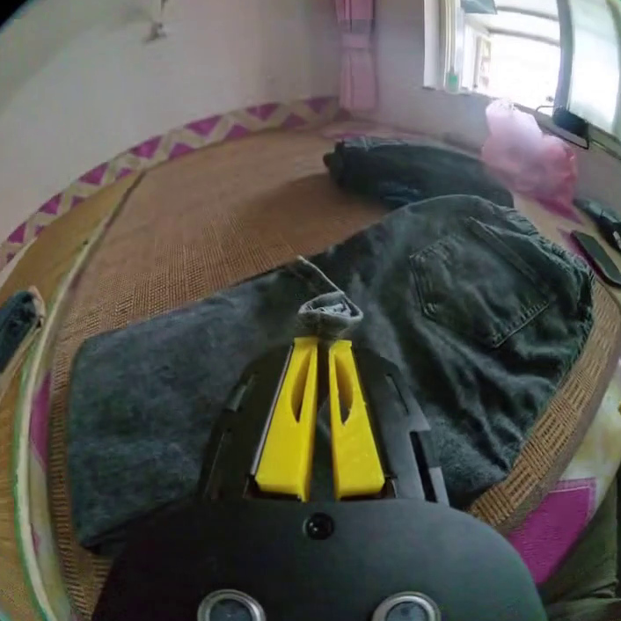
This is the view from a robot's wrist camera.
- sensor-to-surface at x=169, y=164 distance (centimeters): 117.6
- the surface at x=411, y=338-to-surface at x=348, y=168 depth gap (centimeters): 24.6
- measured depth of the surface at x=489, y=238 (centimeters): 28.8
